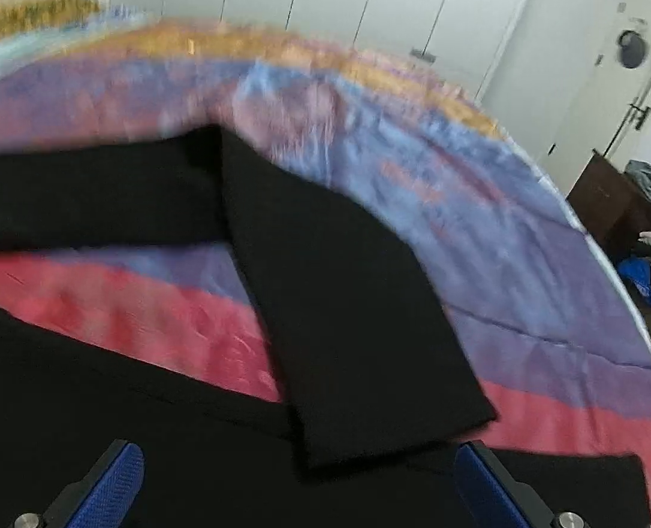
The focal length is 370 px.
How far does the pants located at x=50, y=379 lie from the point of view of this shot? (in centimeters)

14.3

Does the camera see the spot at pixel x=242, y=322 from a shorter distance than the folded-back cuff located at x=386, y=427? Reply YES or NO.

NO.

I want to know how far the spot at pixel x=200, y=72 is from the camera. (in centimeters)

57.4

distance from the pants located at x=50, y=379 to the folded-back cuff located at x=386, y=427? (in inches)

6.9

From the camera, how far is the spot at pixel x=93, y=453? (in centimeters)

12.4

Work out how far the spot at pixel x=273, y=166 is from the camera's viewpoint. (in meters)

0.321

